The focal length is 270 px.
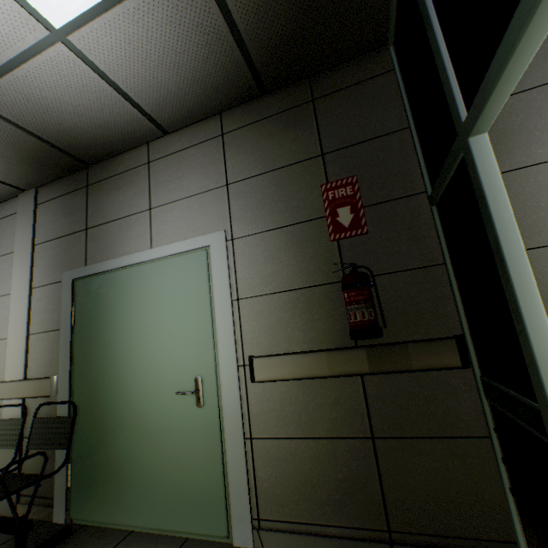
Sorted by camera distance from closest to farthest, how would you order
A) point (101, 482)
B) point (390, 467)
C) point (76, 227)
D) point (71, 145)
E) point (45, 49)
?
point (390, 467), point (45, 49), point (101, 482), point (71, 145), point (76, 227)

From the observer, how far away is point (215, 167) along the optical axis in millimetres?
2387

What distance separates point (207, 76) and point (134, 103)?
67 centimetres

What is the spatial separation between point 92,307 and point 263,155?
2096 mm

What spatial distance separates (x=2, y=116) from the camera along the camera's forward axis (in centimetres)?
222

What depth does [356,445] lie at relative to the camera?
1.69m

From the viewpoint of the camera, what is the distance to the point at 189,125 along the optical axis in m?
2.55

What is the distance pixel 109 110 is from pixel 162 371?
7.19 ft

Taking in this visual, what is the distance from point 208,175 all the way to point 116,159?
118 centimetres

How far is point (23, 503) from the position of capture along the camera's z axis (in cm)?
251

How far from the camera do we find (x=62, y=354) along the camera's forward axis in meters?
2.60

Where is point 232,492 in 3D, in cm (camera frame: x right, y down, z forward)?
(-28, 149, 187)

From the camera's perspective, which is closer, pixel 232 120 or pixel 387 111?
pixel 387 111

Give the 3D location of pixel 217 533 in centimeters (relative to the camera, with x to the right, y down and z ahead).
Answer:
(-39, 177, 187)

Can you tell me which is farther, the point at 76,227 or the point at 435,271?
the point at 76,227

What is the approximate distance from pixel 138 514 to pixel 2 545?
108 cm

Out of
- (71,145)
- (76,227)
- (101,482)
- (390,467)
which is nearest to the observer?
(390,467)

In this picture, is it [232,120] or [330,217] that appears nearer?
[330,217]

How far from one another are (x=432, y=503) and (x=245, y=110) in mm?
3052

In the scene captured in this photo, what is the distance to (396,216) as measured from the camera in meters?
1.83

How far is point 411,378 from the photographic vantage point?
1.65 meters

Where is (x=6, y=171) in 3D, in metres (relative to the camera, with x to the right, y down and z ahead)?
(-2.77, -1.06, 2.84)

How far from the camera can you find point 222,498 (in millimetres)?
1896
